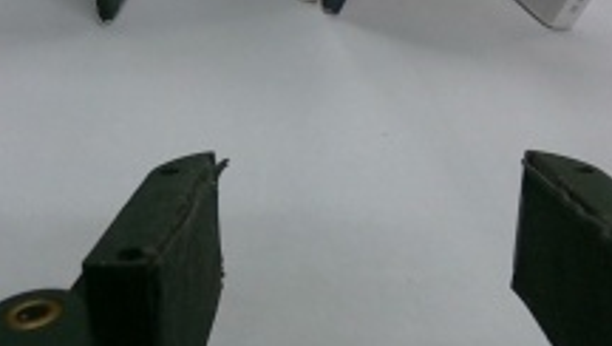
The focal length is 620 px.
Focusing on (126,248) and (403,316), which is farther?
(403,316)

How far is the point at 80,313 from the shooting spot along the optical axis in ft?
0.215

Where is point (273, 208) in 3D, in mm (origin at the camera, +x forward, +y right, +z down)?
(174, -9, 10)

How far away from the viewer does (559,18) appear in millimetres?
288

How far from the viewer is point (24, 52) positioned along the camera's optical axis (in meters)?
0.194

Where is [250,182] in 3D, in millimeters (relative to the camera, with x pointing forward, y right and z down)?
(179, -16, 3)

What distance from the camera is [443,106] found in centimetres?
22.9

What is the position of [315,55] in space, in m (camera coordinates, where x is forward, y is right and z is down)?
(0.231, 0.004, -0.045)

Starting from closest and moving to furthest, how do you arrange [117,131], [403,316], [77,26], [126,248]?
[126,248], [403,316], [117,131], [77,26]

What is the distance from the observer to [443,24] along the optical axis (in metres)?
0.273

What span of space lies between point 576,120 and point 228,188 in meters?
0.151

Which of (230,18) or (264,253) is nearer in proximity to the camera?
(264,253)

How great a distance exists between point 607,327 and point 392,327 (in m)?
0.084

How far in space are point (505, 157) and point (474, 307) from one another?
70 millimetres

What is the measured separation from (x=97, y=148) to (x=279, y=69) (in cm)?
7.4

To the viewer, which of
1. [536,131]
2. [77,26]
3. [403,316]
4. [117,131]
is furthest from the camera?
[536,131]

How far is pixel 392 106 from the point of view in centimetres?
22.1

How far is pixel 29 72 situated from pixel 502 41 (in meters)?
0.196

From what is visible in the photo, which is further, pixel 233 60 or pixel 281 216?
pixel 233 60

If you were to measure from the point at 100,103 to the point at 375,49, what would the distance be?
110 millimetres

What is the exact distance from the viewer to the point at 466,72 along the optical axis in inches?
9.78

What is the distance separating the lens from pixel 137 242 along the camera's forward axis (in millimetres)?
74

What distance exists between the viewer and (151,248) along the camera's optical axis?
2.86 inches
